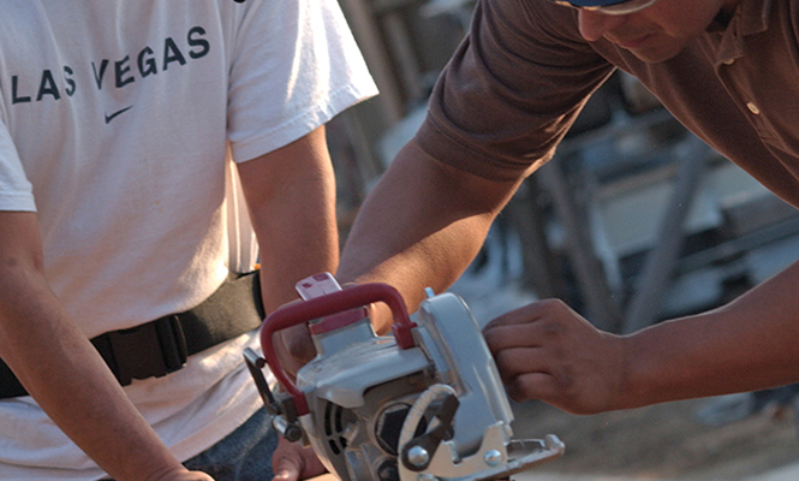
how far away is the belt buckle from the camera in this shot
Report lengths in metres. ~1.73m
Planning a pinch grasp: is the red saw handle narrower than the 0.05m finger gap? no
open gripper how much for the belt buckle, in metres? ~0.06m
